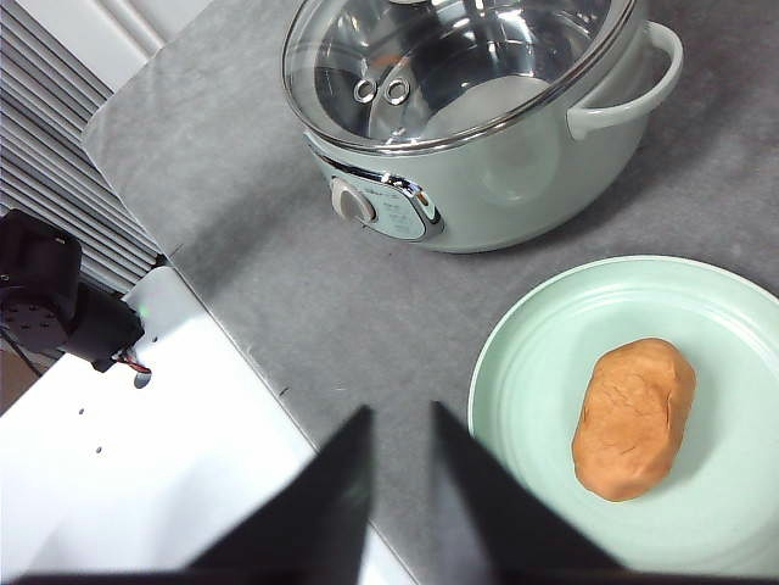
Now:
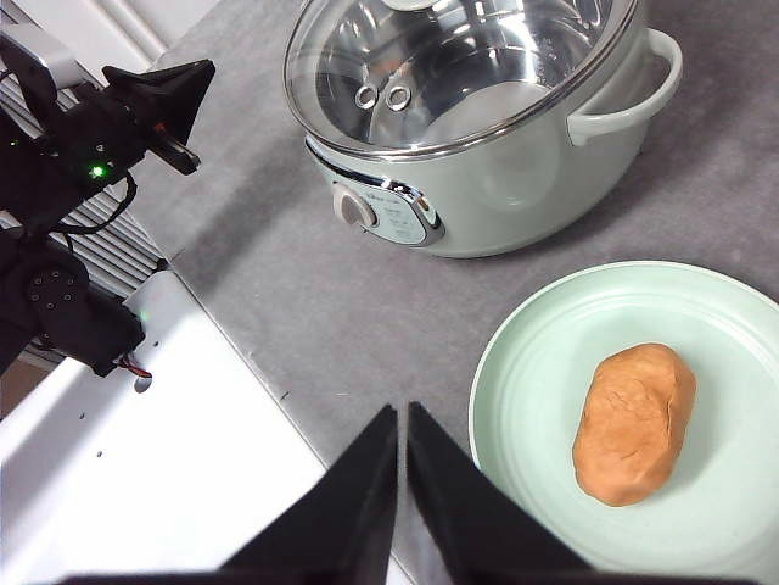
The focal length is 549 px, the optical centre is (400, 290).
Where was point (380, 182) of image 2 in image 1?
[379, 176]
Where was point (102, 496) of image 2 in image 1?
[102, 492]
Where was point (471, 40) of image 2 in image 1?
[471, 34]
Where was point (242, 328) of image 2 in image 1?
[241, 324]
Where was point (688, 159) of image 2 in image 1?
[688, 153]
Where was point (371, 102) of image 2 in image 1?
[370, 97]
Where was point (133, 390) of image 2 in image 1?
[132, 386]
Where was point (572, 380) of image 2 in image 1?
[572, 375]
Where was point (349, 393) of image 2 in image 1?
[349, 388]
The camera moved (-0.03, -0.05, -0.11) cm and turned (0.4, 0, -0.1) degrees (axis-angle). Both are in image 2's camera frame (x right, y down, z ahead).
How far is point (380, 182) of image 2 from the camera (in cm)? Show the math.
Match in image 1: (379, 176)
Lens distortion: small
With the camera's turn undone = (379, 176) rotated by (-0.4, 0, 0.1) degrees = (379, 180)
Disparity in y = 180 − 182 = -2 px, too small to triangulate
Estimated depth ≈ 35.0 cm
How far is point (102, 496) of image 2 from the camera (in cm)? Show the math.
Match in image 1: (102, 492)
Lens distortion: small
With the camera's turn undone = (102, 492) rotated by (-0.4, 0, 0.1) degrees = (101, 496)
Disparity in x = 101 − 102 = -1 px, too small to triangulate
Estimated depth ≈ 46.3 cm
